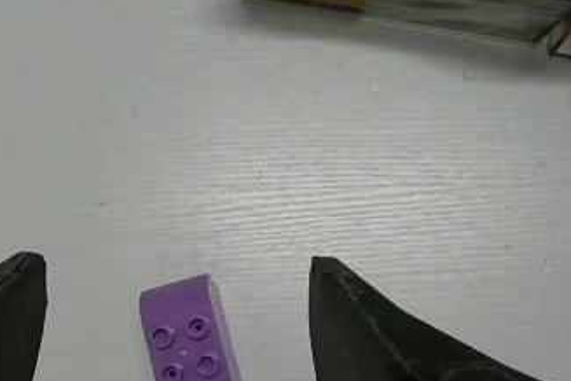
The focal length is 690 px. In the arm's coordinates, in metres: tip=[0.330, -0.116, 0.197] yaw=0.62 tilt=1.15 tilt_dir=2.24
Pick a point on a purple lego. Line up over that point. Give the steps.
Purple lego: at (182, 315)
Spot straight below the gripper: (236, 330)
Error right in the image ≈ -0.020 m
Error up in the image ≈ 0.005 m
Image right, in the arm's axes = (cos(yaw), sin(yaw)) = (cos(0.62), sin(0.62)) = (0.814, 0.581)
Image up, in the arm's axes = (-sin(yaw), cos(yaw)) = (-0.581, 0.814)
Move = error right · image right + error up · image up = -0.020 · (0.814, 0.581) + 0.005 · (-0.581, 0.814) = (-0.019, -0.008) m
Target = tip + move = (0.330, -0.116) + (-0.019, -0.008) = (0.311, -0.124) m
Distance to move = √((-0.019)² + (-0.008)²) = 0.021 m
Lined up to begin with (within 0.02 m)? 0.021 ≥ 0.02, so no
